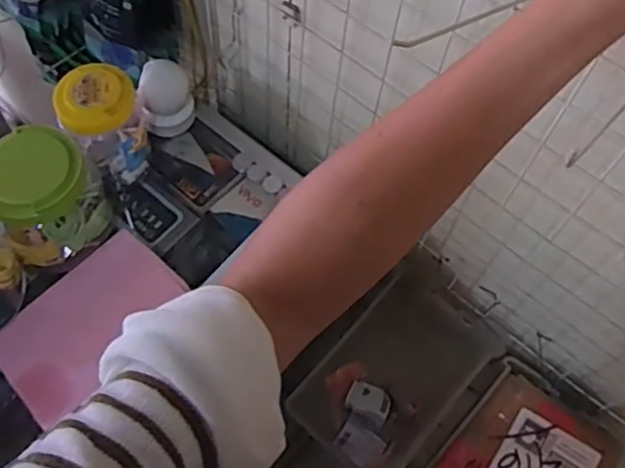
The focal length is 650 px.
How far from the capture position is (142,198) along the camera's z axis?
2.887ft

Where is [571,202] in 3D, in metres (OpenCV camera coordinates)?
(0.251, -0.032, 0.658)

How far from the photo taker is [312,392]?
0.976 metres

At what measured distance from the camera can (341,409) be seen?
3.225ft

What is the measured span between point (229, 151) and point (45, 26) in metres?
0.333

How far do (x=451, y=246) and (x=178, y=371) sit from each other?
0.632 m

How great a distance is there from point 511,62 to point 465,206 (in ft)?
1.747

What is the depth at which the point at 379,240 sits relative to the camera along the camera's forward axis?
0.313m

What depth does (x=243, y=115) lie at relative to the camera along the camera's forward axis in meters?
0.979

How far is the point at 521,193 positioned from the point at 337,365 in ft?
1.371

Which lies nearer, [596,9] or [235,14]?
[596,9]

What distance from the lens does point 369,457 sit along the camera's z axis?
956mm

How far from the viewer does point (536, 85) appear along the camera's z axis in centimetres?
27.2

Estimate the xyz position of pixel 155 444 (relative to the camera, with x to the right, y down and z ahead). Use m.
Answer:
(-0.061, 0.080, 0.251)

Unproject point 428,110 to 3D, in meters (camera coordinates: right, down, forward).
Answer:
(0.050, -0.055, 0.286)

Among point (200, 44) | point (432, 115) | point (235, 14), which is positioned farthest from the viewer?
point (200, 44)

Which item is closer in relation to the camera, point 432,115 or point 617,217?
point 432,115

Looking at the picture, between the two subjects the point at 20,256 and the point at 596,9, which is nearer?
the point at 596,9

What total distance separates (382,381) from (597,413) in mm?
282

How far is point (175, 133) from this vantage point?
88.4cm

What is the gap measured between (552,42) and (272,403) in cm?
19.2

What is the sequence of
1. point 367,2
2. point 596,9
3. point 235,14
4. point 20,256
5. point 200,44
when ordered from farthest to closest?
point 200,44 → point 235,14 → point 20,256 → point 367,2 → point 596,9

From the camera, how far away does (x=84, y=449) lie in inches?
9.55
